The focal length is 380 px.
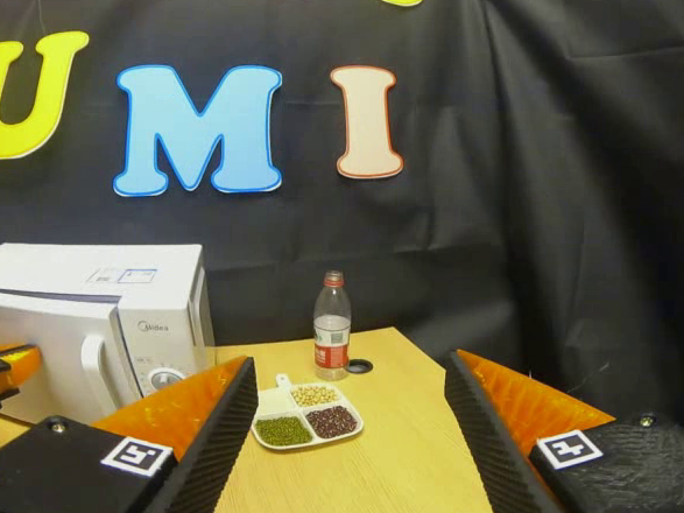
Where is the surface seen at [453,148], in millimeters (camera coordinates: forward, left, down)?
(826, -270, -287)

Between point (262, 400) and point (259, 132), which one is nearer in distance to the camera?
point (262, 400)

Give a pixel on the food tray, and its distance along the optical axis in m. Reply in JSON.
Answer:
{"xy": [307, 416], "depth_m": 0.505}

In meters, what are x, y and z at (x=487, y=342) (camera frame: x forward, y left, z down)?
(0.864, -0.360, 0.254)

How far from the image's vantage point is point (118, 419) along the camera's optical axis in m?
0.091

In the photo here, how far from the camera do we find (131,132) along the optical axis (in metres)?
0.615

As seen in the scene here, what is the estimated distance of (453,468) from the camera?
0.388 meters

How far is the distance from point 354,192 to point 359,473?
0.627 meters

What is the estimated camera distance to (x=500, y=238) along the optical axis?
85.6cm

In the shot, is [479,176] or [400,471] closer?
[400,471]

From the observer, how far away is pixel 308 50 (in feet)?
2.317

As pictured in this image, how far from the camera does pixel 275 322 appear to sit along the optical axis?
792mm

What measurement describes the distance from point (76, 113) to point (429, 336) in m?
0.984

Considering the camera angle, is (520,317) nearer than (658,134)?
No

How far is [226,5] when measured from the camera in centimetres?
61.4

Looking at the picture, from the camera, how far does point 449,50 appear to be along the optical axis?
0.791 m

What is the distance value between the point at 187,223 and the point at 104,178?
202 mm

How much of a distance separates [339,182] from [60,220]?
0.609 m
